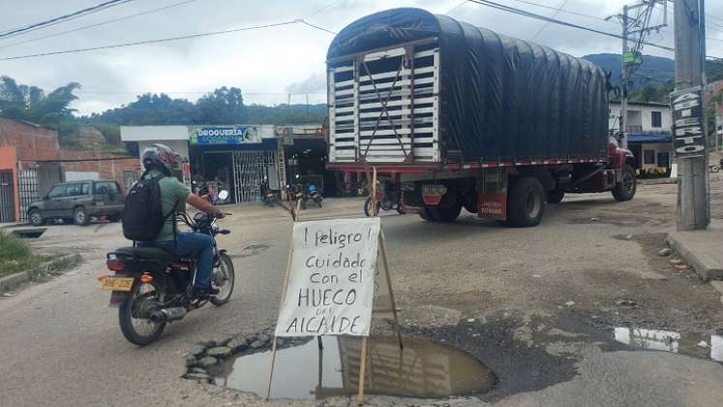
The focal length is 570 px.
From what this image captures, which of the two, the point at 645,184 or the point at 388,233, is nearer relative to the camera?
the point at 388,233

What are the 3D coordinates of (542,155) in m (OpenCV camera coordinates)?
(3.60, -0.95, 11.30)

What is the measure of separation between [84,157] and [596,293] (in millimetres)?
31115

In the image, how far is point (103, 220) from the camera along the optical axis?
20.5m

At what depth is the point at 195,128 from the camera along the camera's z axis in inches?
895

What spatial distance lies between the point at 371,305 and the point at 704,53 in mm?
7694

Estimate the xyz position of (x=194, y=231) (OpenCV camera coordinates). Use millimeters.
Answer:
(-1744, 287, 5918)

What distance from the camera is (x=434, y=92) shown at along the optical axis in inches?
348

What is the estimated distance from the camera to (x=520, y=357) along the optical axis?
14.5 feet

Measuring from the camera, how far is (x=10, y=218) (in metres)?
23.6

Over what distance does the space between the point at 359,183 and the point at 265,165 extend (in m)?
14.8

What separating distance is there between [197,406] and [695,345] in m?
3.82

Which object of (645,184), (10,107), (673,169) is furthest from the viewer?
(10,107)

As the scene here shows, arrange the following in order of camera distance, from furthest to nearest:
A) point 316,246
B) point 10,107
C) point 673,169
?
point 10,107 > point 673,169 > point 316,246

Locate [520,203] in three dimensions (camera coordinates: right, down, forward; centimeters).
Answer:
(301, 1, 1077)

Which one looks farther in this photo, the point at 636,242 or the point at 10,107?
the point at 10,107

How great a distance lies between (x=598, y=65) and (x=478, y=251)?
7455mm

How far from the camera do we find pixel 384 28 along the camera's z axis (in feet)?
30.2

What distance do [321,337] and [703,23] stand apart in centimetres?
797

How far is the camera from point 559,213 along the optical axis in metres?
13.2

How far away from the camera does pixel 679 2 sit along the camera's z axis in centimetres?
878

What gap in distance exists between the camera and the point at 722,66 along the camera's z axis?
5412 cm

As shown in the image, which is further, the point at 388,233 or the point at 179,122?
the point at 179,122
